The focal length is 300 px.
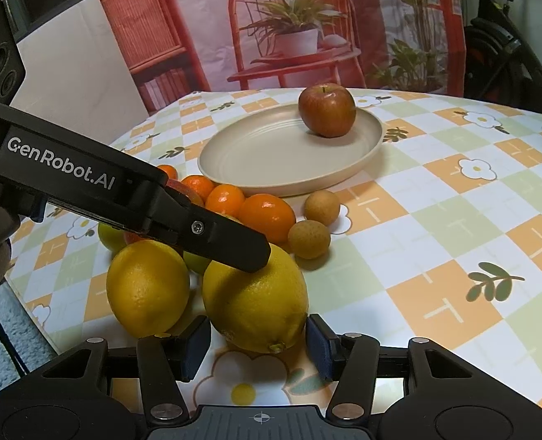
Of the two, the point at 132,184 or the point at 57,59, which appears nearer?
the point at 132,184

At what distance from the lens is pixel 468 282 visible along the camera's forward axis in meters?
0.163

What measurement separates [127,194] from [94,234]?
28.3cm

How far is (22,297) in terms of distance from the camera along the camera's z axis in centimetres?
25.8

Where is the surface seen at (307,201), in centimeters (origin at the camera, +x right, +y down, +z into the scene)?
(2.7, -1.4, 23.0)

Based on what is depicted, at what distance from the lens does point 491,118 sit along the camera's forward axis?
1.069 feet

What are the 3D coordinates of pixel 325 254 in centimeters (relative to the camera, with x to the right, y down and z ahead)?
(3.8, 2.4, 21.3)

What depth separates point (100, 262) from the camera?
26.8 cm

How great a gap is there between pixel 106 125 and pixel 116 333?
1223 millimetres

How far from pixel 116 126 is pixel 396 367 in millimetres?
1360

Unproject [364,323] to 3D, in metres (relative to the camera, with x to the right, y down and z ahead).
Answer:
(0.054, 0.058, 0.164)

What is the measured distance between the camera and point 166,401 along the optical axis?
56 millimetres

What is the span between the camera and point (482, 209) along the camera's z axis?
0.678 ft

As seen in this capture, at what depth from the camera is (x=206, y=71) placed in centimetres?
86.8

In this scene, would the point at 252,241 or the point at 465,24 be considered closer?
the point at 252,241

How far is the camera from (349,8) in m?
0.821

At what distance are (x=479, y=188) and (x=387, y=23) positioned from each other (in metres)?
0.953

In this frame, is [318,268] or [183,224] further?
[318,268]

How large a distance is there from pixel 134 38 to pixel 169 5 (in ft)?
0.473

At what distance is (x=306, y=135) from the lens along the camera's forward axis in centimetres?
35.4

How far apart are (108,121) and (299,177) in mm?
1179

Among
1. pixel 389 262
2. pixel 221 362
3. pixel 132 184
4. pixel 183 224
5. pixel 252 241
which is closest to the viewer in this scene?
pixel 132 184

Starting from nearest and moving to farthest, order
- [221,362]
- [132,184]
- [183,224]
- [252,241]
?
[132,184] → [183,224] → [252,241] → [221,362]
